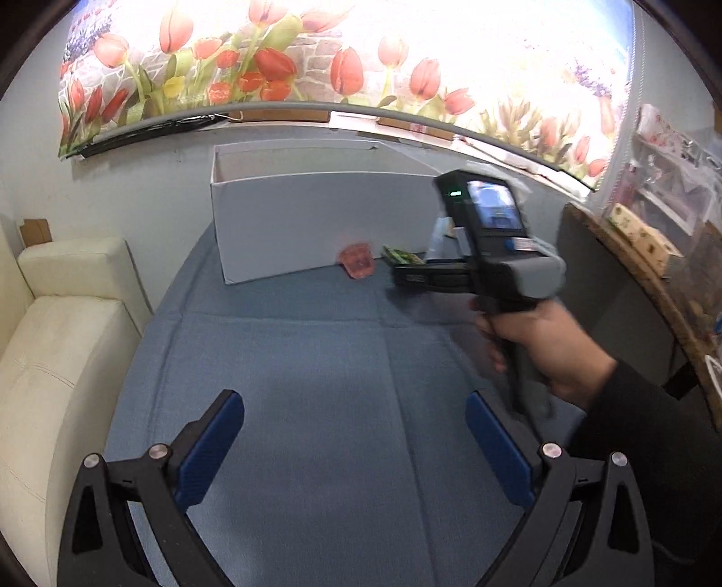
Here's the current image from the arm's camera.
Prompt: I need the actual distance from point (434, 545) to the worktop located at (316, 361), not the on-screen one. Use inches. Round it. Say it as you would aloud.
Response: seven inches

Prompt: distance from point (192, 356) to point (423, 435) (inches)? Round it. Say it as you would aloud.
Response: eight inches

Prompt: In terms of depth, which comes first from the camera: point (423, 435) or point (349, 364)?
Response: point (423, 435)

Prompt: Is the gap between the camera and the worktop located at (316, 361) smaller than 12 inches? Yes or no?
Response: yes

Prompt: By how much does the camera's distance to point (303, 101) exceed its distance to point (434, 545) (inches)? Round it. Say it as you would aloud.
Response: ten inches

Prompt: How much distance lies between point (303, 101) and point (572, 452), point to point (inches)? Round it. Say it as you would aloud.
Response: twenty-five inches

